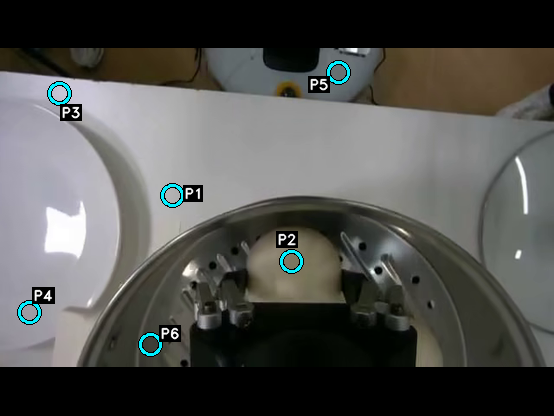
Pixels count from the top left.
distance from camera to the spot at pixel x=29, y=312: 38.0 centimetres.
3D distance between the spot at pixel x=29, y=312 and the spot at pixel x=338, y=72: 92.0 centimetres.
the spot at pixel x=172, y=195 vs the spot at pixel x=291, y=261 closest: The spot at pixel x=291, y=261.
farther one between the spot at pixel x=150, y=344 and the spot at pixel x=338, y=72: The spot at pixel x=338, y=72.
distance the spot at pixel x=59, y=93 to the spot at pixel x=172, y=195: 20.4 centimetres.
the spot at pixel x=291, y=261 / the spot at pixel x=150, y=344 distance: 13.9 centimetres.
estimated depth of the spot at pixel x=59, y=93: 37.8 centimetres.
